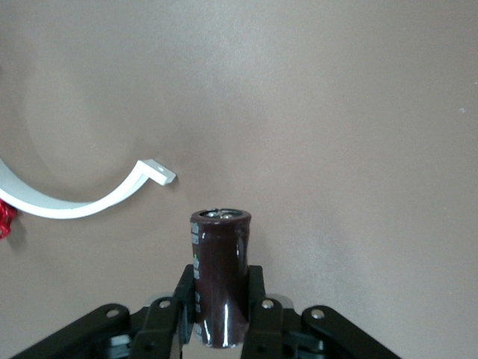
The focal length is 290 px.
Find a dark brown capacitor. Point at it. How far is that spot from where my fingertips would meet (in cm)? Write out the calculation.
Where the fingertips would meet: at (223, 292), depth ~ 16.4 cm
Dark brown capacitor: at (220, 277), depth ~ 12.9 cm
Forward = object depth - fingertip depth = 12.9 - 16.4 = -3.5 cm
Right of the fingertips ~ 0.1 cm
Down from the fingertips ~ -2.0 cm
Distance = sqrt(forward**2 + right**2 + down**2) = sqrt((-3.5)**2 + 0.1**2 + (-2.0)**2) = 4.0 cm
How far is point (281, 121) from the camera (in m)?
0.232
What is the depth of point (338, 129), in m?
0.231
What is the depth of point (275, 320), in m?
0.107
